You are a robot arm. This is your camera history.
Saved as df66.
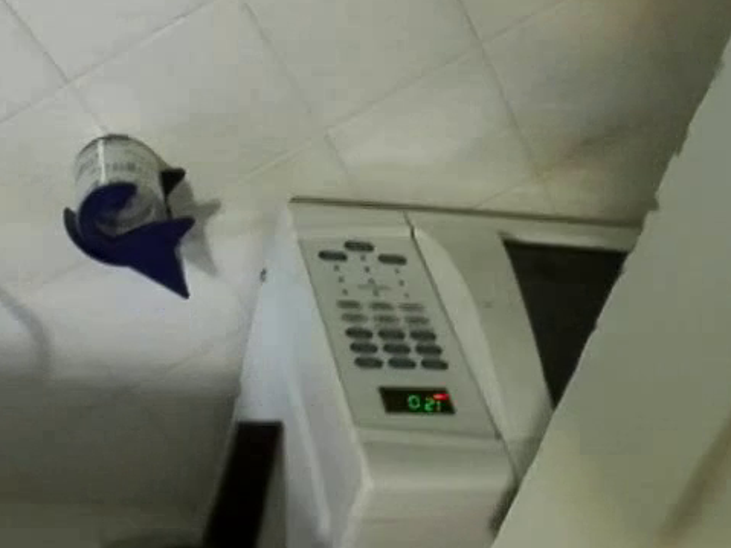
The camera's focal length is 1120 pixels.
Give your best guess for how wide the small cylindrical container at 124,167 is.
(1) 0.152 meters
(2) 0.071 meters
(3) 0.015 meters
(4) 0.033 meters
2
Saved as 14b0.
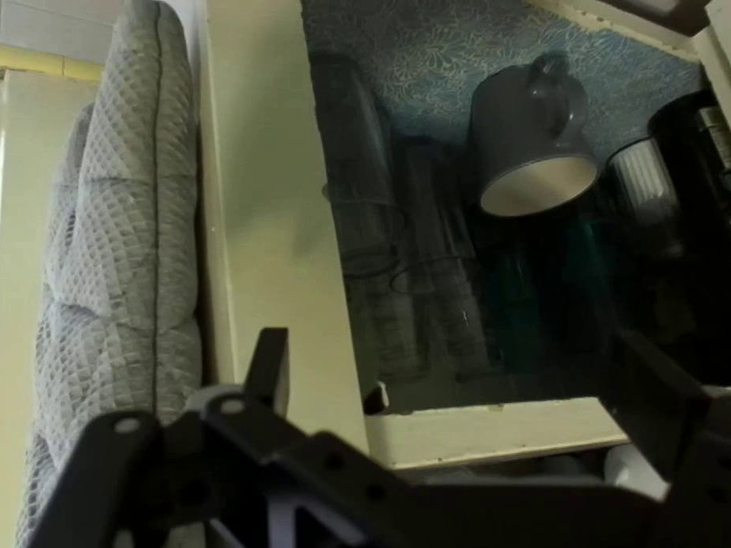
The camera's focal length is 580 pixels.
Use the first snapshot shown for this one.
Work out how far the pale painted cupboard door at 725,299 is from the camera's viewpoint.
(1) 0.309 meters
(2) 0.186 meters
1
